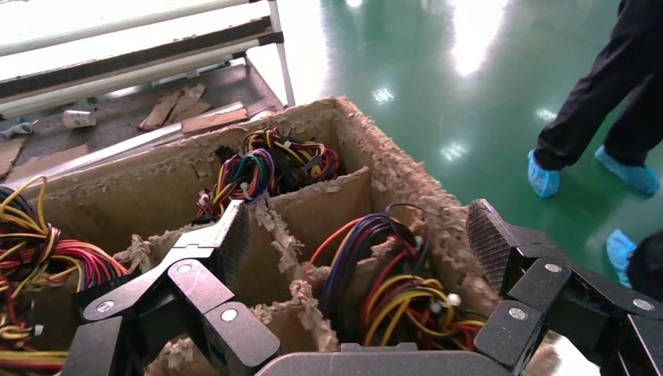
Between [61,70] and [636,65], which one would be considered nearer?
[61,70]

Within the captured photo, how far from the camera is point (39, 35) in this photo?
74.8 cm

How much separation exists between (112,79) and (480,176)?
1443mm

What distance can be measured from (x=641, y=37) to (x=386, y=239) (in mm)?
1348

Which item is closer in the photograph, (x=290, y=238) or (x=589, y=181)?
(x=290, y=238)

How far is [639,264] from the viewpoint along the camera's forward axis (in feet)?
3.787

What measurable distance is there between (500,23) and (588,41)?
63.6 cm

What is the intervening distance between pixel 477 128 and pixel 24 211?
190.9cm

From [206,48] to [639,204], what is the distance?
68.28 inches

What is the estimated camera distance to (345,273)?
200 mm

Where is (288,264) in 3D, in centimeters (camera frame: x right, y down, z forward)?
(-3.0, 4.8, 22.5)

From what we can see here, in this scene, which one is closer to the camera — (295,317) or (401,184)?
(295,317)

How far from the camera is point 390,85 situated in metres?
2.195

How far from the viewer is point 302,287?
0.201 metres

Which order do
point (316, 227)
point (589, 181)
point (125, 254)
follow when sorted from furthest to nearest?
point (589, 181), point (316, 227), point (125, 254)

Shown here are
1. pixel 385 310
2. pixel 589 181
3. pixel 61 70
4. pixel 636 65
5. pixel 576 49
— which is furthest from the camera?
pixel 576 49

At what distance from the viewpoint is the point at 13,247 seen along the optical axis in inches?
8.68

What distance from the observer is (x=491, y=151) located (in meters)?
1.687

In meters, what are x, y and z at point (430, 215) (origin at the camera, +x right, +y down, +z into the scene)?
(0.063, 0.015, 0.224)

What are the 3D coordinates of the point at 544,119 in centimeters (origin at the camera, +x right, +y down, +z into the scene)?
(114.3, -39.2, 183.7)

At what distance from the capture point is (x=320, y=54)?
259.6 cm

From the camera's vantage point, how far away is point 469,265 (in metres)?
0.201

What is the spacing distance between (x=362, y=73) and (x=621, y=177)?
1556 mm
